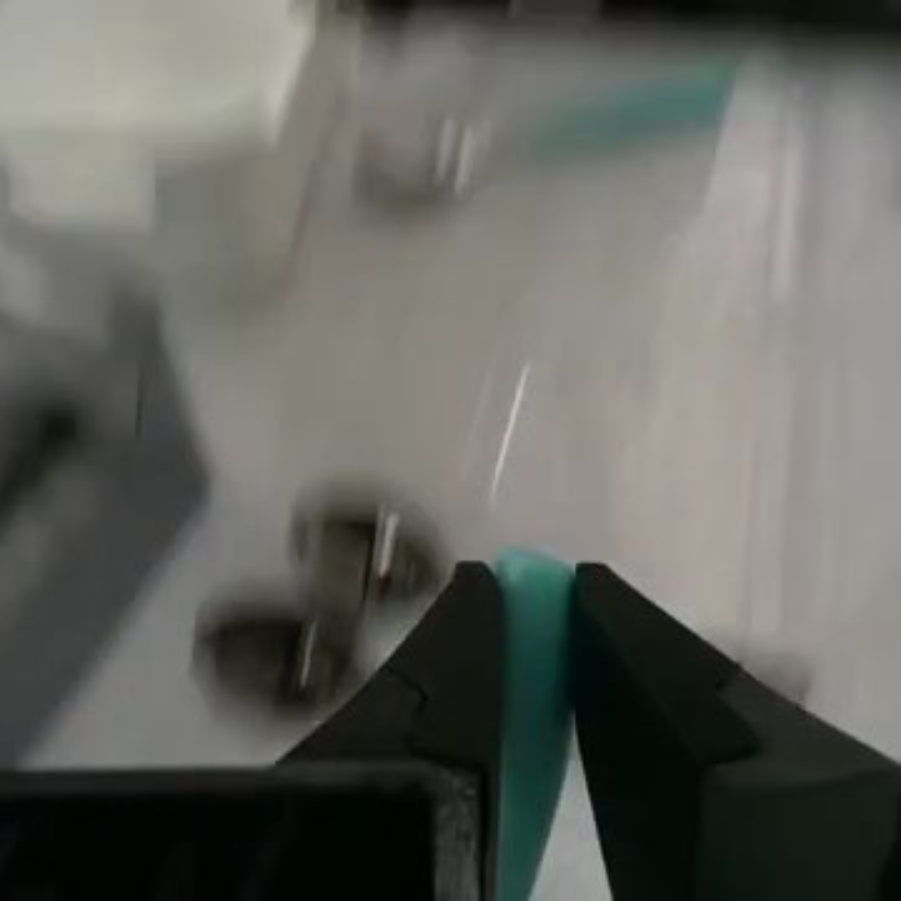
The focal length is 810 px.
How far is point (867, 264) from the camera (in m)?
0.34
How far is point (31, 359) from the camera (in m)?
0.30
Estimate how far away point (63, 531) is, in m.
0.29
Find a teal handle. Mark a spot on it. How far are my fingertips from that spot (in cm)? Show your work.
Where the fingertips would meet: at (538, 599), depth ~ 11.0 cm
Teal handle: at (674, 103), depth ~ 41.0 cm
Ahead = object depth - fingertip depth = 41.0 - 11.0 = 30.0 cm
Right of the fingertips ~ 9.8 cm
Down from the fingertips ~ -19.9 cm
Distance = sqrt(ahead**2 + right**2 + down**2) = sqrt(30.0**2 + 9.8**2 + (-19.9)**2) = 37.3 cm
